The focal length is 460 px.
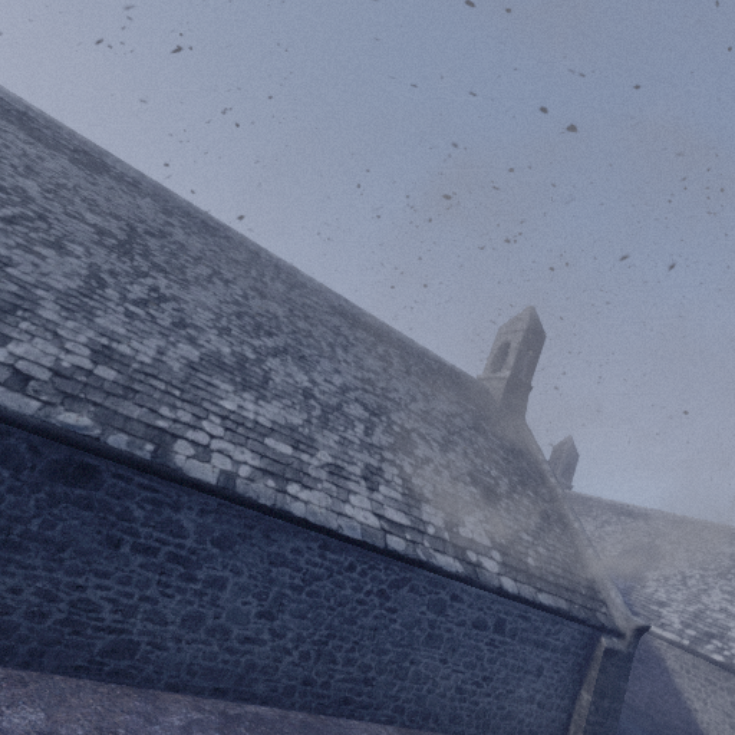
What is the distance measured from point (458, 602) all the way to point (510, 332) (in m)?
12.0

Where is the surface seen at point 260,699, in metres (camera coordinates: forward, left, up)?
(7.25, 1.66, -5.26)

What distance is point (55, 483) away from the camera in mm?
6332

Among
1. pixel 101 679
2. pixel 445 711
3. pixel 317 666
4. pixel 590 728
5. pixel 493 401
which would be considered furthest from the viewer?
pixel 493 401

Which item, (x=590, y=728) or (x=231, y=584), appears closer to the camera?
(x=231, y=584)

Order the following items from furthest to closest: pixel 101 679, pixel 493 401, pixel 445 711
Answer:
pixel 493 401
pixel 445 711
pixel 101 679

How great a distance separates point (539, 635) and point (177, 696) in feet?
24.2

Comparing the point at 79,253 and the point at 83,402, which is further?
the point at 79,253

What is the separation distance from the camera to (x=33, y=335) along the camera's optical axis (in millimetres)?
7093

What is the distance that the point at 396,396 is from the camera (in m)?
12.5

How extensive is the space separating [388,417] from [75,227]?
7698mm

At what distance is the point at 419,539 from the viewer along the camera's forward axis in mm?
8864

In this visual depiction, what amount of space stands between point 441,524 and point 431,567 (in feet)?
4.00

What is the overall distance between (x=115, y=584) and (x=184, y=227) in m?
9.09

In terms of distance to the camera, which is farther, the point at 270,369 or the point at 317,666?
the point at 270,369

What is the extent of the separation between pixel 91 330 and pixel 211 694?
595 cm

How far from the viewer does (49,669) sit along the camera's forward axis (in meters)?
6.16

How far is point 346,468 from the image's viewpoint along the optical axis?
358 inches

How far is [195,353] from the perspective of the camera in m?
8.91

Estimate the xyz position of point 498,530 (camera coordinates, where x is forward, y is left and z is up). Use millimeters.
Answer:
(10784, -3207, -3960)

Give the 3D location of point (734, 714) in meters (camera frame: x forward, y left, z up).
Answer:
(14.58, -12.63, -11.94)

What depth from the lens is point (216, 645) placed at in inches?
277

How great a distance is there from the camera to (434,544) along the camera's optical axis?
899 centimetres
